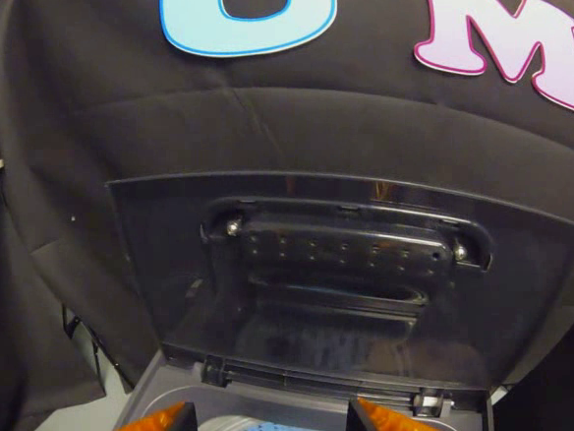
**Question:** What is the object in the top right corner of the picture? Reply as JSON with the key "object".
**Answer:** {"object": "pale cut-out letter M with a pink edge"}

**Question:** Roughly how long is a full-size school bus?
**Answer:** About 11 to 14 metres

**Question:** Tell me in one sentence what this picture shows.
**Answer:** A gripper with orange fingertips is in front of an open grey container, whose shiny black lid stands up against black material with large cut-out letters on it.

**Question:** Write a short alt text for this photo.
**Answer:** A grey container with its glossy black lid raised in front of dark fabric.

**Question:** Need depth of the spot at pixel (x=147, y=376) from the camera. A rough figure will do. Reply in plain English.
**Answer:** The depth at the spot at pixel (x=147, y=376) is 26cm.

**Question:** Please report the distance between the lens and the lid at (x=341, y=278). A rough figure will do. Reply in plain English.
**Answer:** From the viewpoint of this photo, the lid at (x=341, y=278) is 22cm away.

